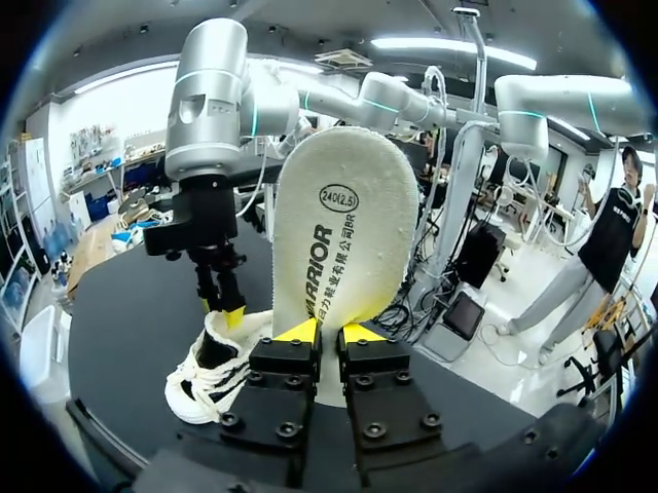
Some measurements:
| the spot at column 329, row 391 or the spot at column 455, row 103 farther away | The spot at column 455, row 103 |
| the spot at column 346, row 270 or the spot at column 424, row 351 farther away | The spot at column 424, row 351 |
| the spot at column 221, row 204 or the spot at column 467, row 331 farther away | The spot at column 467, row 331 |
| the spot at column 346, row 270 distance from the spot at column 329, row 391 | 3 in |
